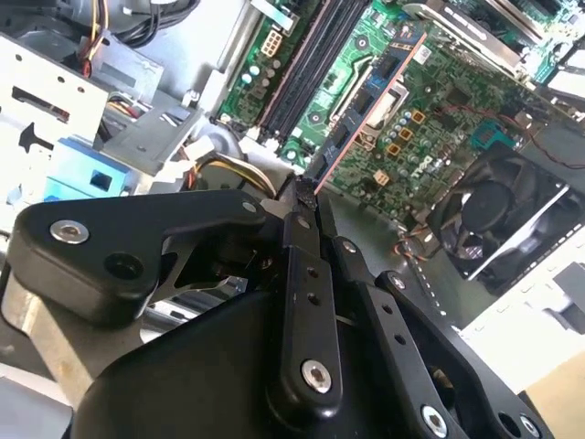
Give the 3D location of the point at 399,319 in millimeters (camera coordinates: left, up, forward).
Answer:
(-27, -25, 89)

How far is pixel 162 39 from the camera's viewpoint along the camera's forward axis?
32.2cm

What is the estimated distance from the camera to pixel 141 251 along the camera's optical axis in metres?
0.07

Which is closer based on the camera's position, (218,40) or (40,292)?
(40,292)

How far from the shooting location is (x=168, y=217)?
0.09m

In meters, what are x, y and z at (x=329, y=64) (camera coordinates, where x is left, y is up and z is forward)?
(-0.033, 0.135, 0.314)

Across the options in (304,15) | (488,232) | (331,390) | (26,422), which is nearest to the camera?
(331,390)

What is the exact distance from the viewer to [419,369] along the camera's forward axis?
0.07 m

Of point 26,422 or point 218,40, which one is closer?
point 218,40

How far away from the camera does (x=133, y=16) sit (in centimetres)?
30.9

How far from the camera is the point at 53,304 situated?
6.6cm

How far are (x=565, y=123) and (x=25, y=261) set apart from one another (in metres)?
0.36

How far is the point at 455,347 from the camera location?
0.09 meters

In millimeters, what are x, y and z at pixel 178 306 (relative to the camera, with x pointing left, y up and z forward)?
(82, -64, 261)

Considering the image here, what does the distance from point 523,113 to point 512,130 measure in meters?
0.02

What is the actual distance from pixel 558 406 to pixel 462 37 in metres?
2.52

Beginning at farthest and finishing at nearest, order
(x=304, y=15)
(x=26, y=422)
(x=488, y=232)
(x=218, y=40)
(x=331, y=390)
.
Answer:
(x=26, y=422)
(x=218, y=40)
(x=304, y=15)
(x=488, y=232)
(x=331, y=390)

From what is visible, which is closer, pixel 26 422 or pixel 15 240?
pixel 15 240

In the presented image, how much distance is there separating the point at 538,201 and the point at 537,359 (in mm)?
433

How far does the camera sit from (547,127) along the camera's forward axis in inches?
12.06

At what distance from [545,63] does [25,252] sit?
15.94 inches

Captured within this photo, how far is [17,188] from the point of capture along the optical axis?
0.713ft

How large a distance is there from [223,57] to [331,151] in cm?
21.2
